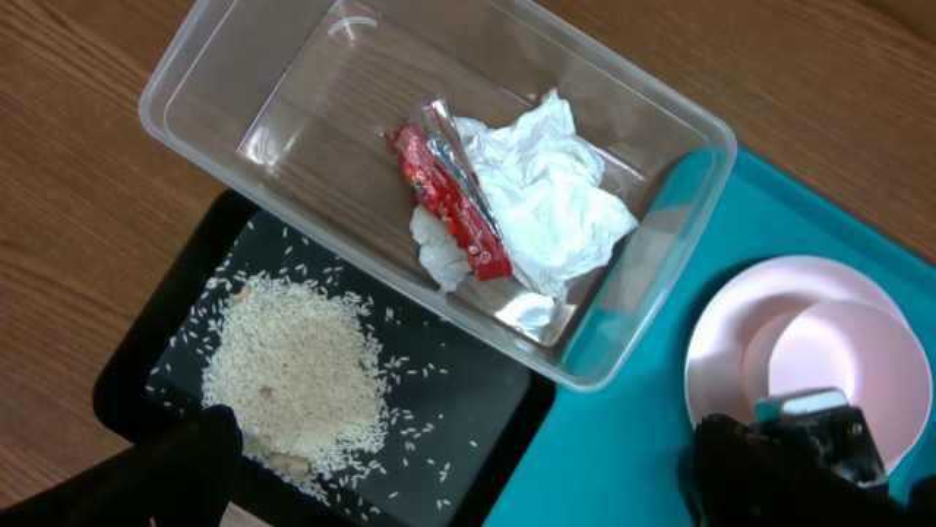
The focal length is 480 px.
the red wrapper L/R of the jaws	left
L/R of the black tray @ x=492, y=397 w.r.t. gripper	right
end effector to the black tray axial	8.3 inches
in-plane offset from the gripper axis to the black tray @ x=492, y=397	right: 0.7 inches, down: 7.0 inches
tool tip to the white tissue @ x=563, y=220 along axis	10.1 inches
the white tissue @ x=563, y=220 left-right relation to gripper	right
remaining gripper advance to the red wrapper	9.7 inches
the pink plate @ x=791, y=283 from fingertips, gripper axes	right: 9.8 inches, down: 4.0 inches, forward: 9.9 inches
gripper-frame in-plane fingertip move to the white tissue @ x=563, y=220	right: 2.7 inches, down: 2.0 inches
